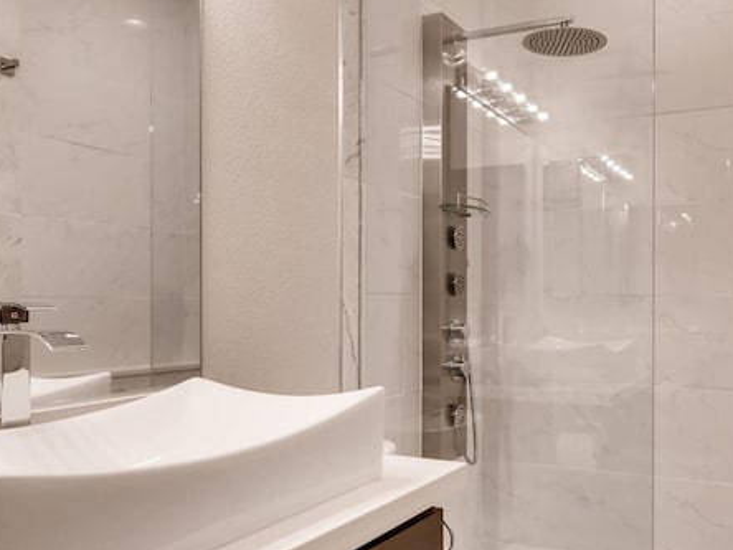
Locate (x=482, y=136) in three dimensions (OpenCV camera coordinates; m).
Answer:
(0.34, -0.40, 2.04)

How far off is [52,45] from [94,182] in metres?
0.26

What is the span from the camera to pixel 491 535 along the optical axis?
6.77 feet

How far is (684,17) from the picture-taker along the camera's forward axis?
7.41 ft

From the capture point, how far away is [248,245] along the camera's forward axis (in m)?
1.71

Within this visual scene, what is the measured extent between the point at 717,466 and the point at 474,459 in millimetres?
797

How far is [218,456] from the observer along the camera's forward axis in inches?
32.8

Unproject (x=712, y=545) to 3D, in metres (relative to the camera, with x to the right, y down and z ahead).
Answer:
(1.09, 0.85, 2.15)

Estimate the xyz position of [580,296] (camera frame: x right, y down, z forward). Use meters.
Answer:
(0.60, 0.06, 1.95)

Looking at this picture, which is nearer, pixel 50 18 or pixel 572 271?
pixel 50 18

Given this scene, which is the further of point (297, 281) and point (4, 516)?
point (297, 281)

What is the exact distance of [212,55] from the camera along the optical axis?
176 cm

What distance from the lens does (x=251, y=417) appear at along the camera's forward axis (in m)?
1.30

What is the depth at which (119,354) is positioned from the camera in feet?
4.93

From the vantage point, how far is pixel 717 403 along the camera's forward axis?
7.10 ft

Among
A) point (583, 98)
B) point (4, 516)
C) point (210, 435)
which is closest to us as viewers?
point (4, 516)

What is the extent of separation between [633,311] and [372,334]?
0.76m

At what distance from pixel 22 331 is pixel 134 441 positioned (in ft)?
0.82

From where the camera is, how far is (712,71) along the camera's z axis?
7.26 feet

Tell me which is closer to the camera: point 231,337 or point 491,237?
point 231,337

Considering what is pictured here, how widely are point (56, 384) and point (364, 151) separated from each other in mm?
855

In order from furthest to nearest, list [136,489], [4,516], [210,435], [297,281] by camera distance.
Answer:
1. [297,281]
2. [210,435]
3. [136,489]
4. [4,516]

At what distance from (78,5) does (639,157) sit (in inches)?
57.5
